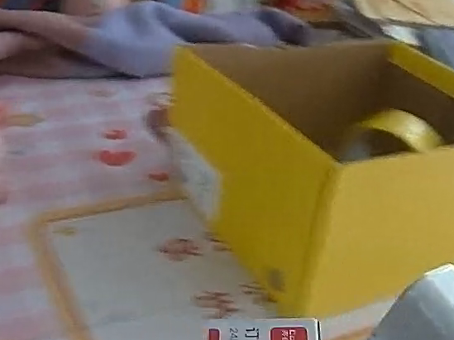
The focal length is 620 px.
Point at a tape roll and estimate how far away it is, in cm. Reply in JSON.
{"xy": [389, 131], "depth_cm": 49.2}
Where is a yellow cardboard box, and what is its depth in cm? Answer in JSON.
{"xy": [334, 236], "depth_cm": 36.8}
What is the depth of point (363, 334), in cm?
40.3
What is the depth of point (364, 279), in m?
0.41
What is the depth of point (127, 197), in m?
0.50
